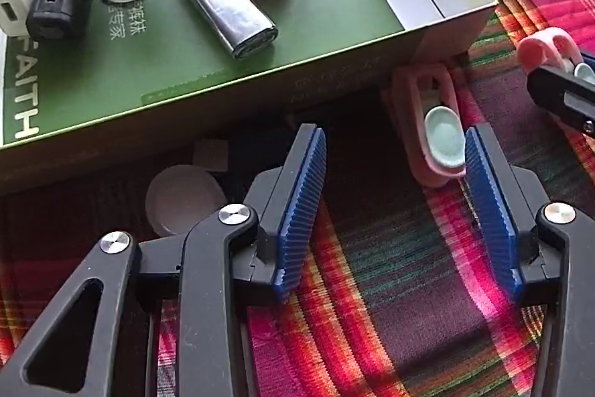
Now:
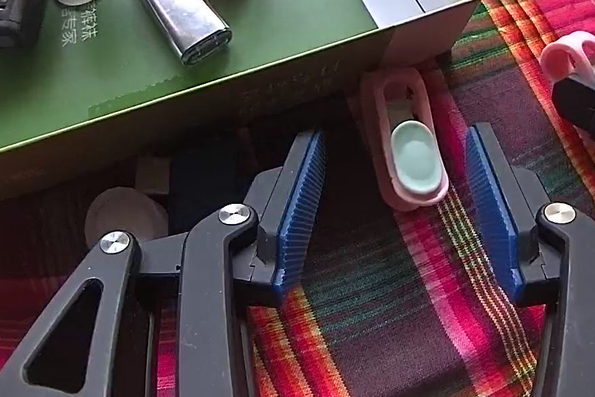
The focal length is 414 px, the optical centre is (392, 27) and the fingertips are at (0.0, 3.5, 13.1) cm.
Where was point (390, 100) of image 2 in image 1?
[422, 90]
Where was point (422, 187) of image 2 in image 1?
[451, 162]
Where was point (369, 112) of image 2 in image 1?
[402, 102]
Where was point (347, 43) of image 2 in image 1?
[378, 43]
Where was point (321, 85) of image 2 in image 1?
[363, 77]
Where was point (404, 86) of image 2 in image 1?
[431, 79]
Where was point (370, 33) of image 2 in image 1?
[398, 34]
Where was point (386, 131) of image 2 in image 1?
[420, 115]
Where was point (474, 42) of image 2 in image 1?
[487, 45]
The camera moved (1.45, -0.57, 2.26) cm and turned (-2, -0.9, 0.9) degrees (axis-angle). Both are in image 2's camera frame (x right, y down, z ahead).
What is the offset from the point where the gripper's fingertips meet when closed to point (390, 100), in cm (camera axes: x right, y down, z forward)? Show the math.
Same point in image 1: (422, 90)
Lens distortion: small
Without the rotation = (422, 90) rotated by (2, 0.9, -0.9) degrees = (429, 75)
Shift in x = 429 − 390 = 39 px
Pixels from centre = 429 − 392 = 37 px
Depth = (focal length × move right − pixels from centre × move ahead) ÷ shift = (414 × 1.45 − 37 × 2.26) ÷ 39 = (600.3 − 83.62) ÷ 39 = 516.68 ÷ 39 = 13.2 cm
Right of the camera = (x − centre x) × depth ÷ focal length = (390 − 392) × 13.2 ÷ 414 = -0.1 cm
Down from the camera = (y − centre y) × depth ÷ focal length = (100 − 27) × 13.2 ÷ 414 = 2.3 cm
Offset = (right, down, depth) − fingertips = (-0.1, 2.3, 13.2) − (0.0, 3.5, 13.1) = (-0.1, -1.2, 0.1) cm
Between the fingers? maybe
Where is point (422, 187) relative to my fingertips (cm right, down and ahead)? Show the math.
Same point in image 1: (451, 162)
Lens distortion: small
Without the rotation = (451, 162) rotated by (2, 0.9, -0.9) degrees = (459, 146)
Shift in y = 146 − 187 = -41 px
Pixels from centre = 146 − 27 = 119 px
Depth = (focal length × move down − pixels from centre × move ahead) ÷ shift = (414 × (-0.57) − 119 × 2.26) ÷ (-41) = (-235.98 − 268.94) ÷ (-41) = -504.92 ÷ (-41) = 12.3 cm
Right of the camera ≈ 1.0 cm
Down from the camera ≈ 5.0 cm
Offset = (right, down, depth) − fingertips = (1.0, 5.0, 12.3) − (0.0, 3.5, 13.1) = (1.0, 1.5, -0.8) cm
Between the fingers? maybe
